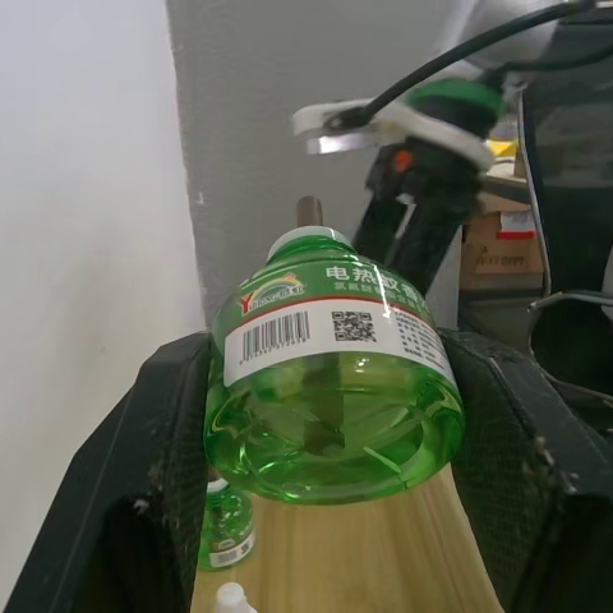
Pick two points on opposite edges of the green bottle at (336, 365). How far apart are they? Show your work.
Actual size ≈ 3.7 cm
Edges: (212, 365), (448, 365)
Apparent size = 448 - 212 = 236 px
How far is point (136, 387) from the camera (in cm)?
7.4
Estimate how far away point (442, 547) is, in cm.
29.8
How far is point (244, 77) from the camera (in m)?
0.566
